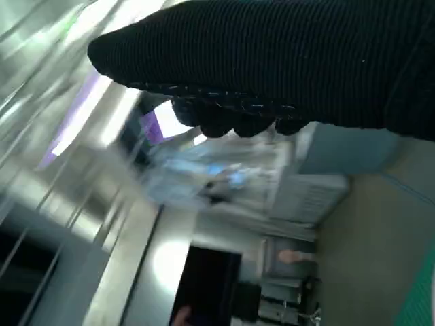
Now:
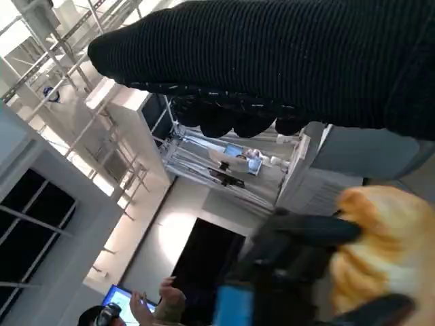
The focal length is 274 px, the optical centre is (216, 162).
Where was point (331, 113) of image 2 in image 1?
on the gripper
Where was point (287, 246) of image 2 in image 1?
moved
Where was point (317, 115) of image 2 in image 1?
on the gripper
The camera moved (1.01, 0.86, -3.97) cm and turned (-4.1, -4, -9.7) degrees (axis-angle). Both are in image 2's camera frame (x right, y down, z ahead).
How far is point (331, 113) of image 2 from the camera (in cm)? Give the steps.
In image 1: it moves with the camera, so can't triangulate
Estimated depth ≈ 9.4 cm
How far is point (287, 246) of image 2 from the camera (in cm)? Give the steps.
In image 1: it moved, so can't triangulate
Estimated depth ≈ 16.5 cm
